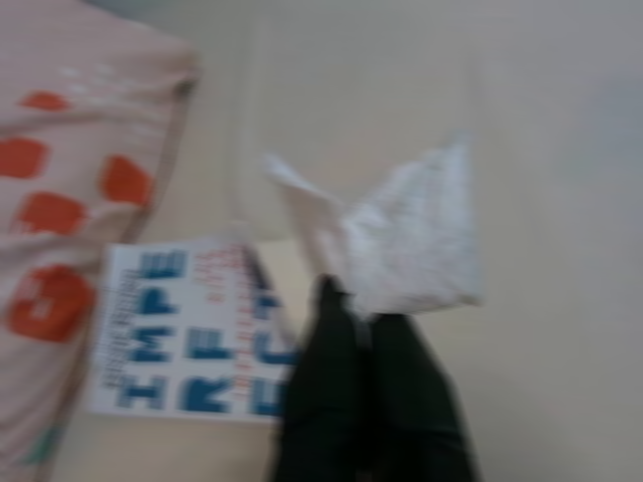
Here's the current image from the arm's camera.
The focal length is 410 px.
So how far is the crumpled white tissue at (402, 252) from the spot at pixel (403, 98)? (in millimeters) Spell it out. three hundred fifty-one millimetres
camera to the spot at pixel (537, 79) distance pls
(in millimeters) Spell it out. three hundred fifty-five millimetres
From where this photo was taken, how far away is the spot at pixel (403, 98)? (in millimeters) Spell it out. four hundred millimetres
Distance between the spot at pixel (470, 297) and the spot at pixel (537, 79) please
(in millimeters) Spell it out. three hundred fifty-one millimetres
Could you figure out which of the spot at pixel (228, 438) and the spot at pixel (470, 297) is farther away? the spot at pixel (228, 438)
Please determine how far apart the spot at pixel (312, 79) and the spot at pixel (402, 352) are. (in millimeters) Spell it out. four hundred fifty-four millimetres
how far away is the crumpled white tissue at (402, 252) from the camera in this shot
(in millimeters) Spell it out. eighty-four millimetres
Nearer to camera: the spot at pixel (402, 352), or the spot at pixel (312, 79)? the spot at pixel (402, 352)
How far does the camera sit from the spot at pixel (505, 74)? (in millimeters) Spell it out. three hundred seventy-one millimetres
